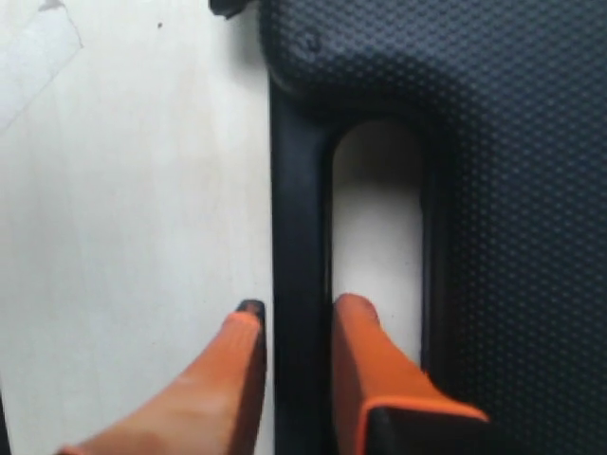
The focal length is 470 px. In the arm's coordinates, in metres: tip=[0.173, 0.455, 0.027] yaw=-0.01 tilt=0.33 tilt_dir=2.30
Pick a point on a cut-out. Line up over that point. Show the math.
Cut-out: pixel (375, 209)
Where the gripper would land: (300, 332)
Offset right in the picture ≈ 0.017 m
Offset up in the picture ≈ 0.030 m
Picture right, in the arm's axes = (cos(yaw), sin(yaw)) = (cos(-0.01), sin(-0.01)) = (1.000, -0.010)
Picture up, in the arm's axes = (-sin(yaw), cos(yaw)) = (0.010, 1.000)
Move = offset right · picture right + offset up · picture up = 0.017 · (1.000, -0.010) + 0.030 · (0.010, 1.000) = (0.017, 0.030) m
Goal = tip + move = (0.173, 0.455) + (0.017, 0.030) = (0.190, 0.485) m
Distance to move = √(0.017² + 0.030²) = 0.034 m
Already lined up (within 0.02 m)? 0.034 ≥ 0.02, so no
